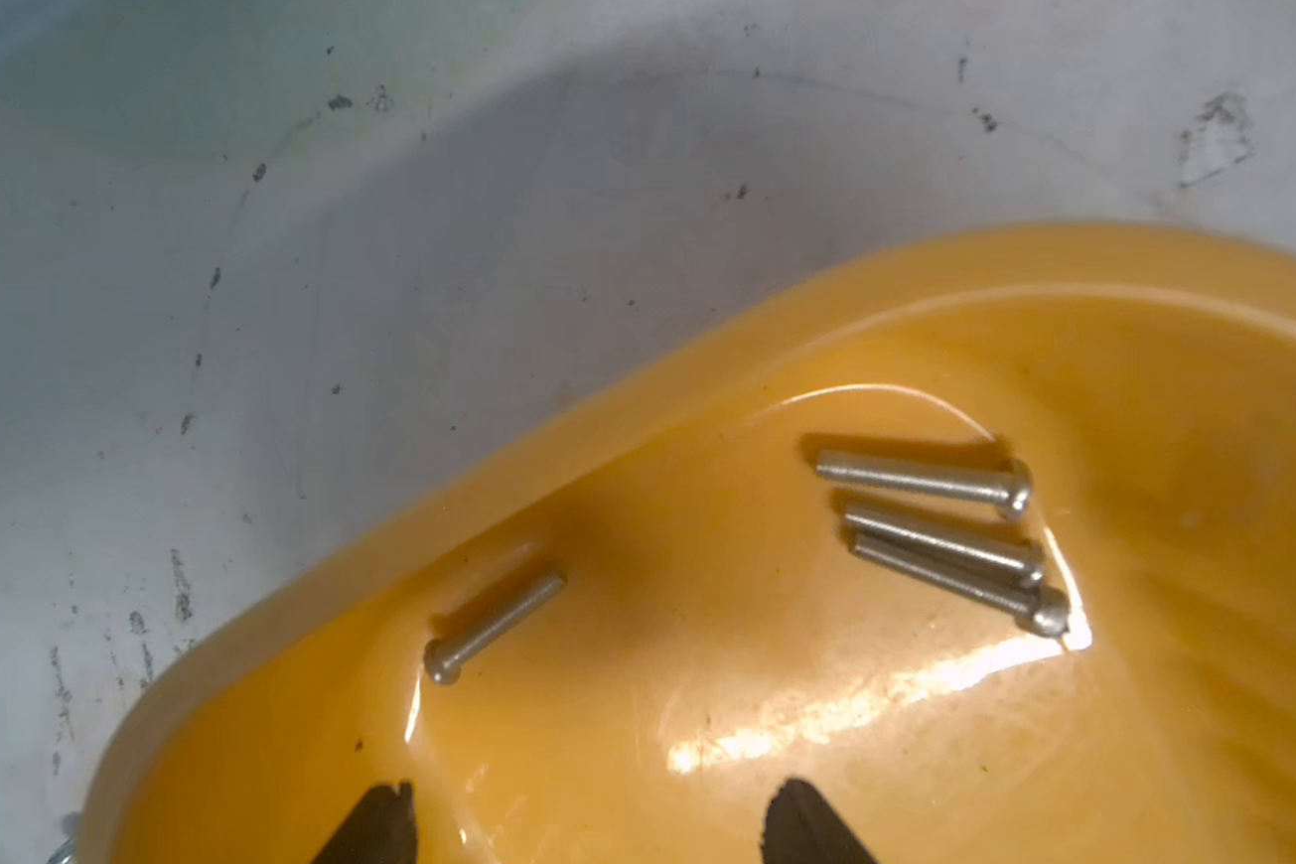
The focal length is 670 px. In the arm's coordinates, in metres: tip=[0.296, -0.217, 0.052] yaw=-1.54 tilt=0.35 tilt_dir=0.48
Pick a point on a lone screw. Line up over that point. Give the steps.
Lone screw: pixel (492, 627)
Going straight down, the gripper lands at: (617, 652)
Error right in the image ≈ -0.025 m
Error up in the image ≈ 0.004 m
Image right, in the arm's axes = (cos(yaw), sin(yaw)) = (cos(-1.54), sin(-1.54)) = (0.031, -1.000)
Image up, in the arm's axes = (-sin(yaw), cos(yaw)) = (1.000, 0.031)
Move = error right × image right + error up × image up = -0.025 × (0.031, -1.000) + 0.004 × (1.000, 0.031) = (0.003, 0.025) m
Goal = tip + move = (0.296, -0.217) + (0.003, 0.025) = (0.299, -0.192) m
Distance to move = √(0.003² + 0.025²) = 0.025 m
Lined up already (within 0.02 m)? 0.025 ≥ 0.02, so no
